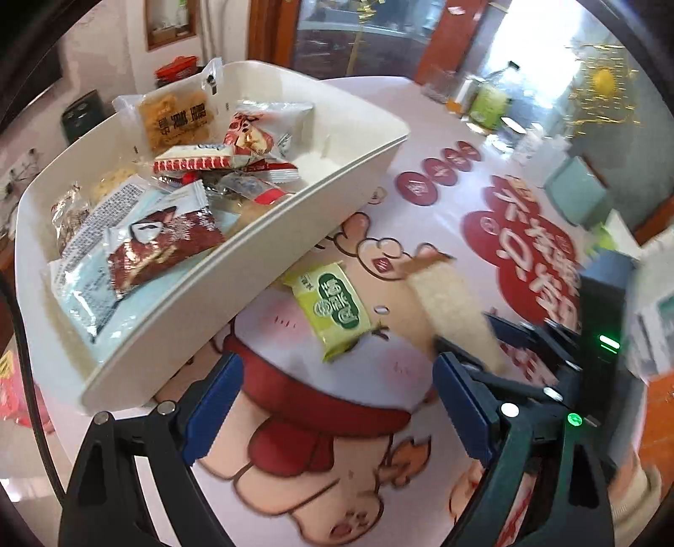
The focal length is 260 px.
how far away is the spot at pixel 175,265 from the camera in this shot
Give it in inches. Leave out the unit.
5.4
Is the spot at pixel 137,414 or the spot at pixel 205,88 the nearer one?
spot at pixel 137,414
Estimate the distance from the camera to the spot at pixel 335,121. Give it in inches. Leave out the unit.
9.1
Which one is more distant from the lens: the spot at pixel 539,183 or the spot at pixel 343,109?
spot at pixel 539,183
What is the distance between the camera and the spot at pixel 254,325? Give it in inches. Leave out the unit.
7.1
